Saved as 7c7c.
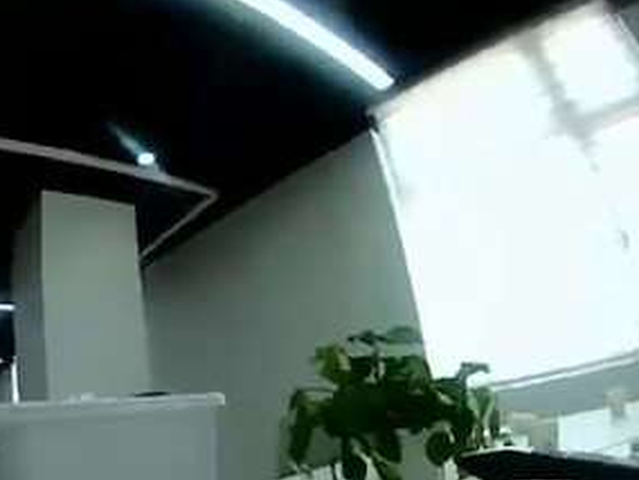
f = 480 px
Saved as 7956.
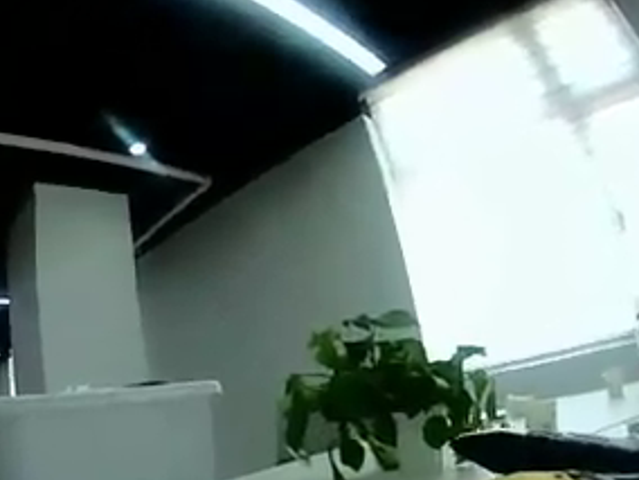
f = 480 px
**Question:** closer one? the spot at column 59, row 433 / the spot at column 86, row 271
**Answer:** spot at column 59, row 433

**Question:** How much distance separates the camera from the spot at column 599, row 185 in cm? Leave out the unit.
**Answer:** 211

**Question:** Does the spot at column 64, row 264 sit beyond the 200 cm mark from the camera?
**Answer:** Yes

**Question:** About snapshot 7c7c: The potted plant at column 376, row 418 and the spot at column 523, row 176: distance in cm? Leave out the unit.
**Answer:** 202

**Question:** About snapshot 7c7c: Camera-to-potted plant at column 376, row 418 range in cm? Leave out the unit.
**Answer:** 78

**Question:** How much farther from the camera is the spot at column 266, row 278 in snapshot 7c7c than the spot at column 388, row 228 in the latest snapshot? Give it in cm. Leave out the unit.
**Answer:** 61

